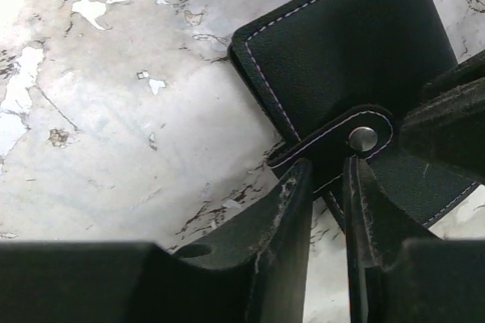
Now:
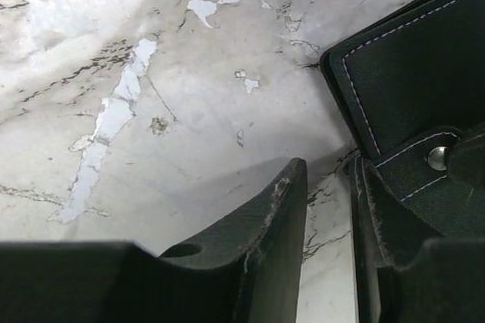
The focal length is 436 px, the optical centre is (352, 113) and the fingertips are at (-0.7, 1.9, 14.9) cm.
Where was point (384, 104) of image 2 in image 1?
[297, 86]
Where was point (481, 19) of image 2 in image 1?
out of view
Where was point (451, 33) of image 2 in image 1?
[362, 12]
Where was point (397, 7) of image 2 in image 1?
out of view
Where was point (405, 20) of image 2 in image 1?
out of view
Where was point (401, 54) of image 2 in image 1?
[309, 34]
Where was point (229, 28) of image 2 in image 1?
[124, 28]
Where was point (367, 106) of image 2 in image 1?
[278, 90]
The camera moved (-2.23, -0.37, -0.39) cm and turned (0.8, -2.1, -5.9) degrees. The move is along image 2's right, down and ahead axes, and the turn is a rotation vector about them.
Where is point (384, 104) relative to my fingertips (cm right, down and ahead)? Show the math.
Match in image 1: (297, 86)
Lens distortion: small
Without the rotation = (297, 86) rotated by (-0.8, 2.1, 5.9) degrees = (316, 88)
Disparity in x = 316 - 384 = -68 px
Pixels from centre = 316 - 352 = -36 px
Depth = (focal length * move right - pixels from centre * move ahead) / disparity = (436 * (-2.23) - (-36) * (-0.39)) / (-68) = (-972.28 - 14.04) / (-68) = -986.32 / (-68) = 14.5 cm
Right of the camera = (x - centre x) * depth / focal length = (384 - 352) * 14.5 / 436 = 1.1 cm
Down from the camera = (y - centre y) * depth / focal length = (104 - 113) * 14.5 / 436 = -0.3 cm
Offset = (right, down, depth) - fingertips = (1.1, -0.3, 14.5) - (-0.7, 1.9, 14.9) = (1.8, -2.2, -0.4) cm
If I closed now, would that point be between the fingertips? maybe
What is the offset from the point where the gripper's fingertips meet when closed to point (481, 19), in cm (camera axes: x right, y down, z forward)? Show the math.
Match in image 1: out of view, so can't triangulate
Depth ≈ 15.5 cm
Right of the camera = (x - centre x) * depth / focal length = (481 - 352) * 15.5 / 436 = 4.6 cm
Down from the camera = (y - centre y) * depth / focal length = (19 - 113) * 15.5 / 436 = -3.3 cm
Offset = (right, down, depth) - fingertips = (4.6, -3.3, 15.5) - (-0.7, 1.9, 14.9) = (5.3, -5.2, 0.6) cm
If I closed now, would that point be between the fingertips? no
